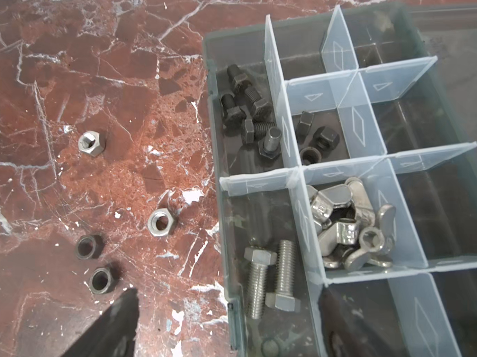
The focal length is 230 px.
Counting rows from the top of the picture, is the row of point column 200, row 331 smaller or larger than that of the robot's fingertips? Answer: Larger.
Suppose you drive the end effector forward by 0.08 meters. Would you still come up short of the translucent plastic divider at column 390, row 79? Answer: Yep.
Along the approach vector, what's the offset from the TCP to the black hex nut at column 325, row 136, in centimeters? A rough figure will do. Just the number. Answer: 14
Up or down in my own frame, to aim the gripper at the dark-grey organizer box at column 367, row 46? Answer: up
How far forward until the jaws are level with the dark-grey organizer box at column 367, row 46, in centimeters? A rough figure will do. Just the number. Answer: 23
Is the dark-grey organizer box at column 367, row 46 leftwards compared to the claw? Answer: Nope.
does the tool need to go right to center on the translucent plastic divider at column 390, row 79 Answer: Yep.
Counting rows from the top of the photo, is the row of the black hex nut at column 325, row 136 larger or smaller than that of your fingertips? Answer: Smaller.
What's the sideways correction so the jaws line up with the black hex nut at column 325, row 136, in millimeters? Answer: 96 right
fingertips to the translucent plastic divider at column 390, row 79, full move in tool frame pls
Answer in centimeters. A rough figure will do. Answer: 15 right, 6 up, 16 forward
